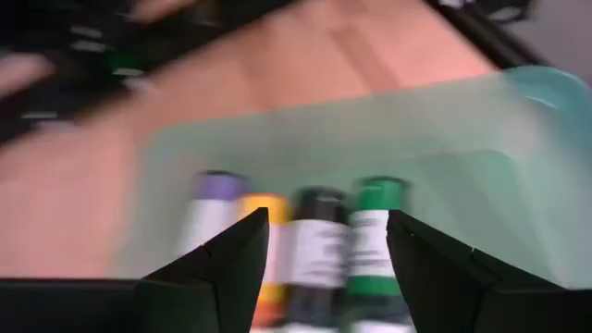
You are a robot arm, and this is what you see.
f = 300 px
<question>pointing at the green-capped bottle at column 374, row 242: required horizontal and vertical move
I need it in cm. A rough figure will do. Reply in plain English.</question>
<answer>You'd go 3 cm right and 4 cm down.</answer>
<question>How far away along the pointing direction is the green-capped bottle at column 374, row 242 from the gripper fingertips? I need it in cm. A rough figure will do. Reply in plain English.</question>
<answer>Approx. 5 cm.</answer>
